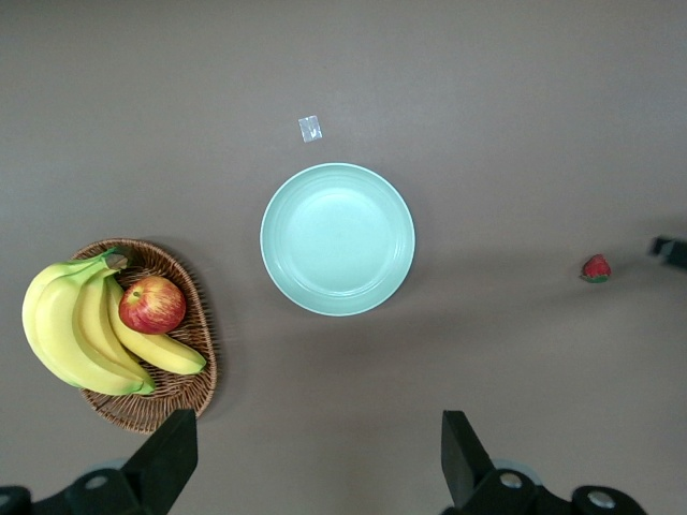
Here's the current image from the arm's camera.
- depth from camera for the point at (322, 28)
(in meters)
- roughly 0.513 metres
- depth from camera for the point at (32, 203)
(in meters)
- roughly 0.570 metres
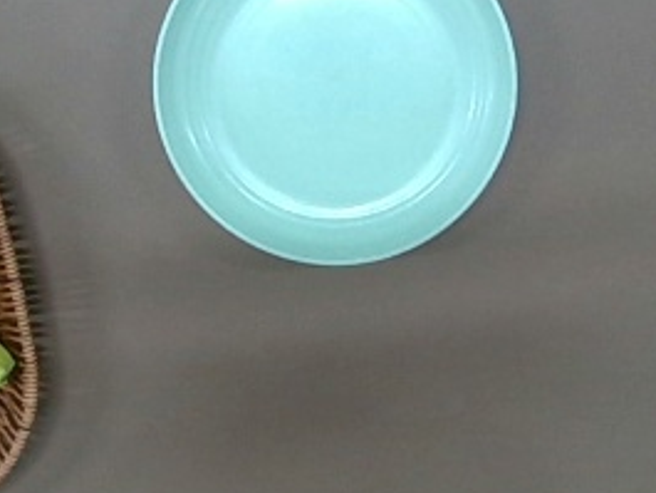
- depth from camera for the point at (597, 191)
(in meters)
- roughly 0.550 metres
- depth from camera for the point at (417, 320)
(in meters)
- roughly 0.573 metres
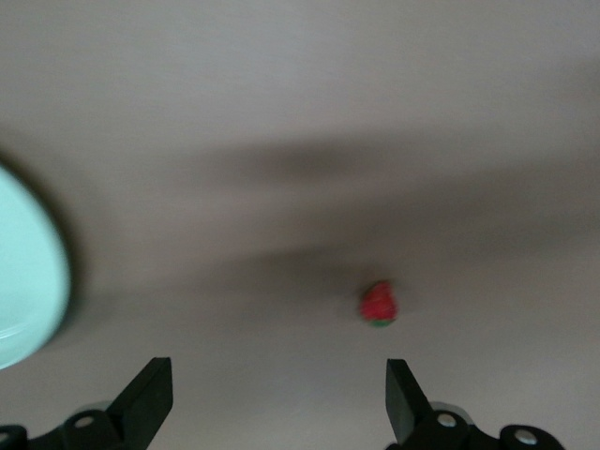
- depth from camera for the point at (121, 265)
(in meters)
- roughly 0.292 metres
- depth from camera for the point at (227, 423)
(in meters)
- roughly 0.355 metres
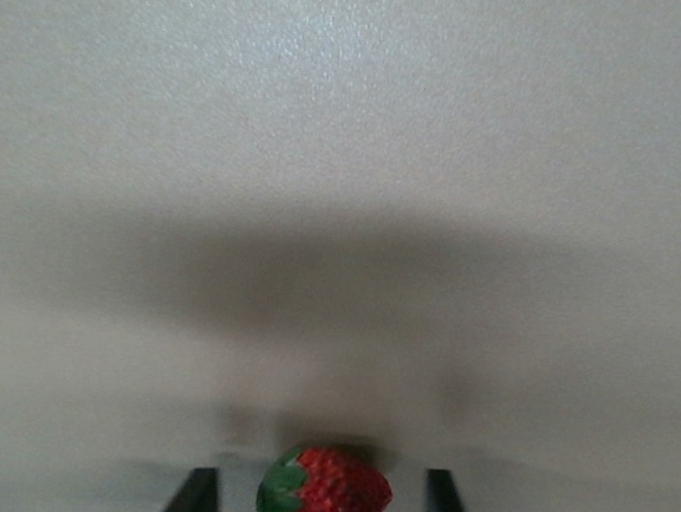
- depth from camera for the point at (383, 401)
(in meters)
- roughly 0.156 metres
- depth from camera for the point at (70, 115)
(in meters)
- roughly 0.136 metres
